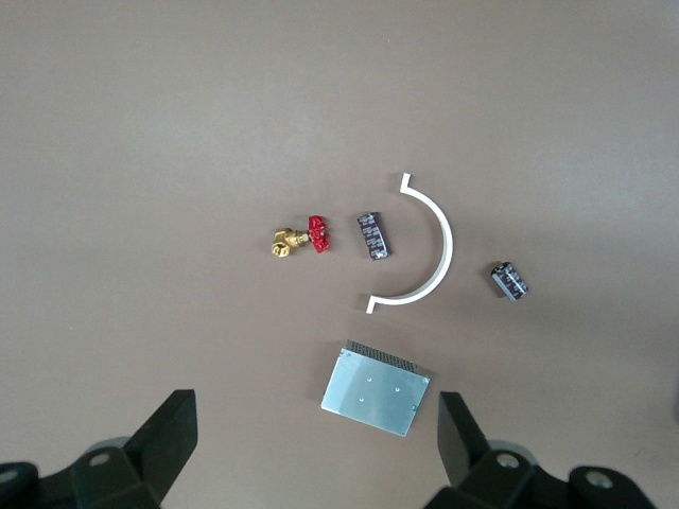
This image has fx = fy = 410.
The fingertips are 16.8 inches off the tabletop.
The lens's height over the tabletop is 22.7 inches.
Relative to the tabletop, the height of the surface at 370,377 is 1.4 inches.
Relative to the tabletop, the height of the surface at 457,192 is 0.0 inches.
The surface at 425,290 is 0.8 inches above the tabletop.
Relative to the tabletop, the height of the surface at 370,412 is 1.4 inches.
